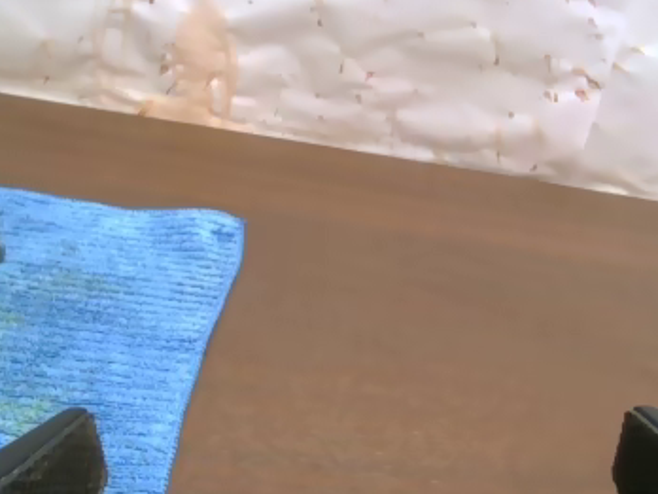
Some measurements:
Q: how much to nudge the hand left or right for the blue cloth located at column 82, row 320
I need it in meters. Roughly is fine. Count right as positive.
A: -0.16
Q: if the hand moves 0.3 metres straight ahead, does it still fall short of the blue cloth located at column 82, row 320
A: no
